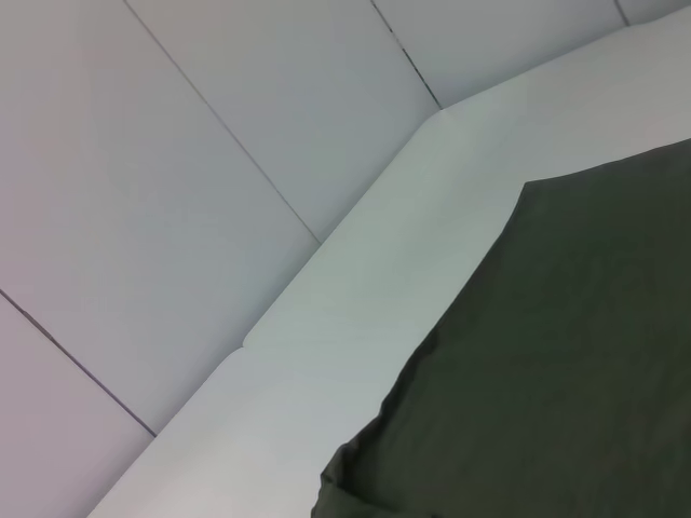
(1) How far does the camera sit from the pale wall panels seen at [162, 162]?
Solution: 913 millimetres.
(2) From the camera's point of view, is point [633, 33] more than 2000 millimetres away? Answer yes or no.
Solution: No.
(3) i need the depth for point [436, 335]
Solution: 597 millimetres.
